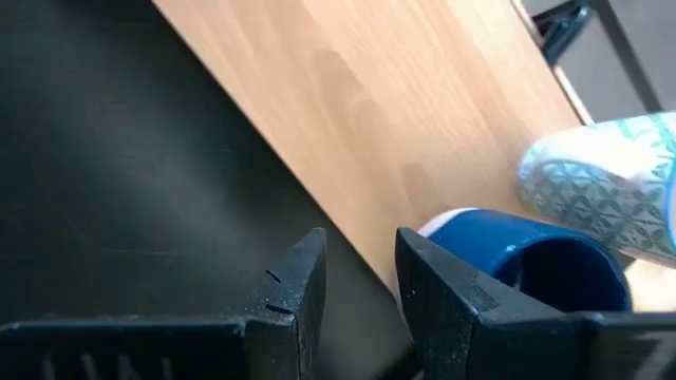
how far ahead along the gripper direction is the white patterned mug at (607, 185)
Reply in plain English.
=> The along-axis distance from the fingertips to the white patterned mug at (607, 185) works out to 0.070 meters.
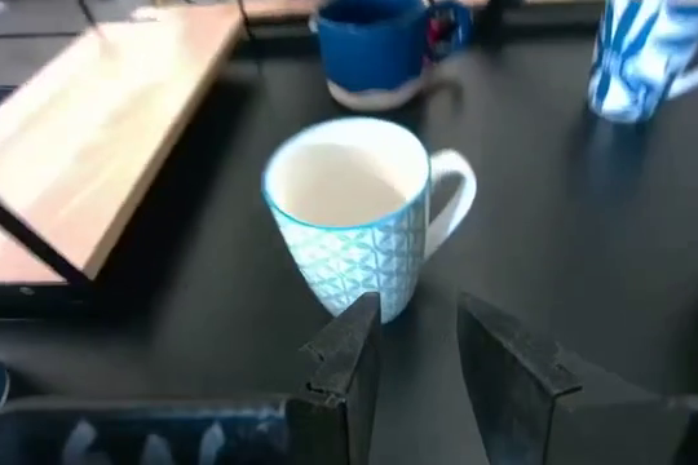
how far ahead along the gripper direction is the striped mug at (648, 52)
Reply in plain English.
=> The along-axis distance from the fingertips to the striped mug at (648, 52) works out to 0.269 meters.
